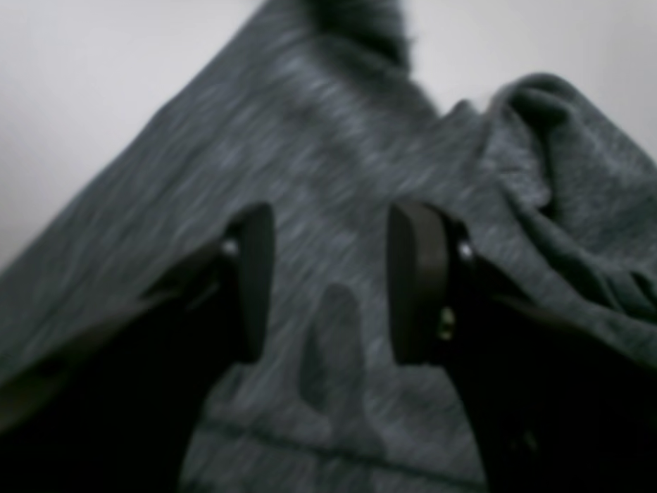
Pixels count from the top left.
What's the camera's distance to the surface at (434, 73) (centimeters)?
Somewhere near 17.2 cm.
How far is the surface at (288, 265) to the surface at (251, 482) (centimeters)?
Looks like 7.8 cm.
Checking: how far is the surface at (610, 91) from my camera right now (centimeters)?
Depth: 19.1 cm.
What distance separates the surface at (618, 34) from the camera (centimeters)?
The camera is 19.9 cm from the surface at (618, 34).
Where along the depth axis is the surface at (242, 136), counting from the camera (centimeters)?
About 15.1 cm from the camera.
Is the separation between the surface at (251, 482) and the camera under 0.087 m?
No.
